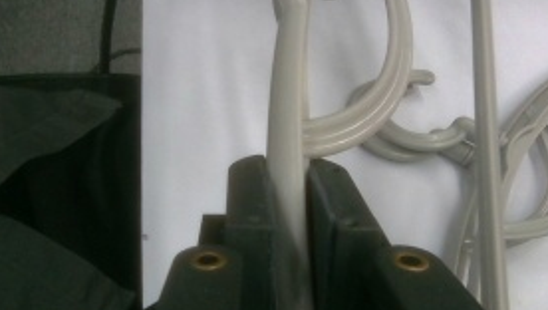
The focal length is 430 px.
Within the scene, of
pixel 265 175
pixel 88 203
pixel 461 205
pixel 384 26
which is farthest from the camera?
pixel 384 26

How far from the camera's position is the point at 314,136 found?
0.114 m

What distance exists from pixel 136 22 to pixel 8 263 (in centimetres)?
107.3

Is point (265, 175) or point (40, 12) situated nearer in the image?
point (265, 175)

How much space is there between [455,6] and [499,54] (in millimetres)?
53

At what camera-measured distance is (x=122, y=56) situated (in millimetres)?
1150

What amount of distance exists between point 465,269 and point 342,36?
176 mm

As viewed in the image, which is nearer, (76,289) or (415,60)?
(76,289)

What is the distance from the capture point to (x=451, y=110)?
29.7 centimetres

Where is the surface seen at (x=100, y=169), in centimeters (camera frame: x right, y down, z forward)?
(-13.4, 1.1, 32.3)

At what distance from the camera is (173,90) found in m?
0.275

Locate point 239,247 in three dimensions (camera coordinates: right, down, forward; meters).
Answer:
(-0.006, 0.016, 0.074)

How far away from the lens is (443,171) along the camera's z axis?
271mm

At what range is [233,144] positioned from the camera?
0.859 feet

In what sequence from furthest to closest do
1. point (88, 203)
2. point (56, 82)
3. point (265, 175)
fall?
1. point (56, 82)
2. point (88, 203)
3. point (265, 175)

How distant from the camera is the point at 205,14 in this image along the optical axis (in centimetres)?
31.1

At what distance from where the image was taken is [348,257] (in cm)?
7.6

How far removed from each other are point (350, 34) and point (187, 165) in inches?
6.21

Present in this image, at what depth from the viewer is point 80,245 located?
285 mm

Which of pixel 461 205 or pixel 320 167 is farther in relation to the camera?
pixel 461 205

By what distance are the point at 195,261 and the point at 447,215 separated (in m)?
0.221

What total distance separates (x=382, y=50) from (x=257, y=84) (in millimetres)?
98

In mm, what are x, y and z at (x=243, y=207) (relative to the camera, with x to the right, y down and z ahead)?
(-6, 10, 81)
